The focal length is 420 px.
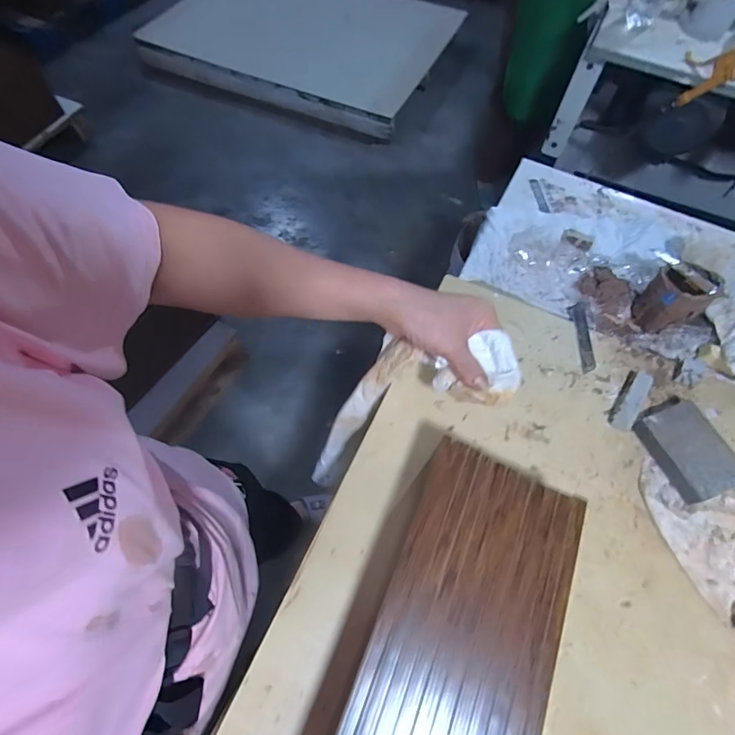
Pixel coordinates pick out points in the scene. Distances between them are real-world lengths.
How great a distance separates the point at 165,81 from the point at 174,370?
1.927 meters

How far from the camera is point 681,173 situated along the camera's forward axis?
1.312 m

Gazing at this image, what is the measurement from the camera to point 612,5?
921 millimetres

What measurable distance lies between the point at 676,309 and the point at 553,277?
15.4cm

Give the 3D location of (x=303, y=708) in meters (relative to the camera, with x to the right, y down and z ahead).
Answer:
(-0.056, 0.298, 0.359)

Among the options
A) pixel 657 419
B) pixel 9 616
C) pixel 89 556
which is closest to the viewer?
pixel 9 616

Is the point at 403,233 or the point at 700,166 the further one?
the point at 403,233

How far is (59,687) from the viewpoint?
0.606ft

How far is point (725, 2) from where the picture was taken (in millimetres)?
874

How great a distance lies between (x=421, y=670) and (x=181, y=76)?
2.791 m

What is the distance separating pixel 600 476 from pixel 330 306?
34.7 cm

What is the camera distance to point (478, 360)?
396 millimetres

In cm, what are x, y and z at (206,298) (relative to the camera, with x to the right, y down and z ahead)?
(-14.2, -6.1, 37.1)

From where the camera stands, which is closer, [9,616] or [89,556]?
[9,616]

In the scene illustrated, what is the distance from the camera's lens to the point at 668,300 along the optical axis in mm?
511

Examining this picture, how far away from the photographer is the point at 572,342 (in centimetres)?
53.8

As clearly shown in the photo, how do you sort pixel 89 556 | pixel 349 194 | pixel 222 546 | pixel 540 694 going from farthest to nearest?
pixel 349 194, pixel 222 546, pixel 540 694, pixel 89 556

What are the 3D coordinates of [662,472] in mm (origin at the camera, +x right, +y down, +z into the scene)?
(325, 116, 461)

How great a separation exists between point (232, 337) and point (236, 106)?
150.5cm

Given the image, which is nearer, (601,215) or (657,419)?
(657,419)

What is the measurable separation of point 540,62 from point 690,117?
1.951 ft

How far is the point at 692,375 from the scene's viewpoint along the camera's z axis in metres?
0.500

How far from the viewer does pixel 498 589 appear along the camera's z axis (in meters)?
0.332
